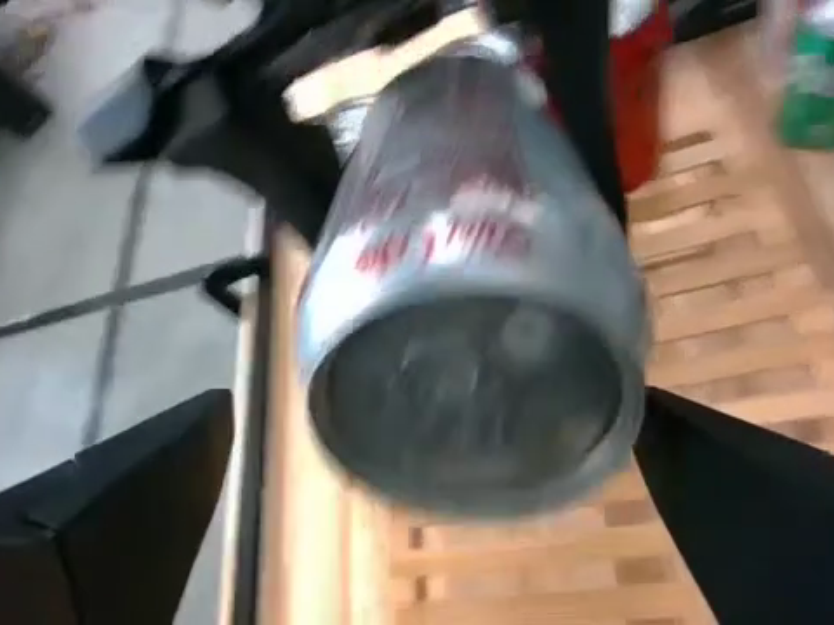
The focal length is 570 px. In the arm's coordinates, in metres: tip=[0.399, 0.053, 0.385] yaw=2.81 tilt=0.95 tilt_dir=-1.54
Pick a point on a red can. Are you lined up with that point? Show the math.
Red can: pixel (642, 28)
Spot straight below the gripper: (436, 415)
Offset right in the picture ≈ 0.073 m
Offset up in the picture ≈ 0.205 m
Picture right, in the arm's axes = (cos(yaw), sin(yaw)) = (cos(2.81), sin(2.81)) = (-0.946, 0.326)
Picture up, in the arm's axes = (-sin(yaw), cos(yaw)) = (-0.326, -0.946)
Move = offset right * picture right + offset up * picture up = 0.073 * (-0.946, 0.326) + 0.205 * (-0.326, -0.946) = (-0.136, -0.170) m
Target = tip + move = (0.399, 0.053) + (-0.136, -0.170) = (0.263, -0.117) m
Length of the move = sqrt((-0.136)^2 + (-0.170)^2) = 0.218 m
Lined up (within 0.02 m)? 0.218 >= 0.02, so no
